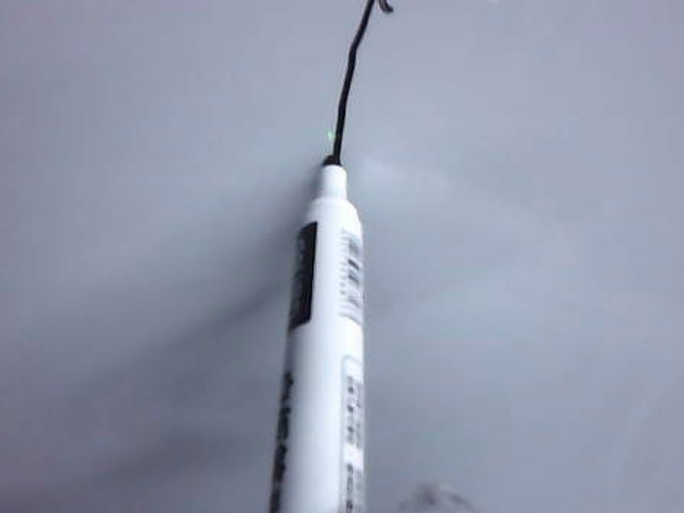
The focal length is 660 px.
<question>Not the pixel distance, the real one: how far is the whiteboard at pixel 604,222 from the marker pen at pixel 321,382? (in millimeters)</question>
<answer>71 mm</answer>
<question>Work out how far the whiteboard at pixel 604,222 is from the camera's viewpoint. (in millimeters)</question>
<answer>139 mm</answer>
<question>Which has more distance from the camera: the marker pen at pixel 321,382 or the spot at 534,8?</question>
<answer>the spot at 534,8</answer>
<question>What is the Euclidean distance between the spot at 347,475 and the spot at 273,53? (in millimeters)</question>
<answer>108 mm</answer>
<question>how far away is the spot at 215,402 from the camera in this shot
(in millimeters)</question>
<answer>210 mm</answer>
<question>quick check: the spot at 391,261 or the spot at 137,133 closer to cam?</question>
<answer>the spot at 391,261</answer>
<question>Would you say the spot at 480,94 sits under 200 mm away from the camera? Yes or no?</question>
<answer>yes</answer>
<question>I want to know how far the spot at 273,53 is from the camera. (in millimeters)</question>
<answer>167 mm</answer>
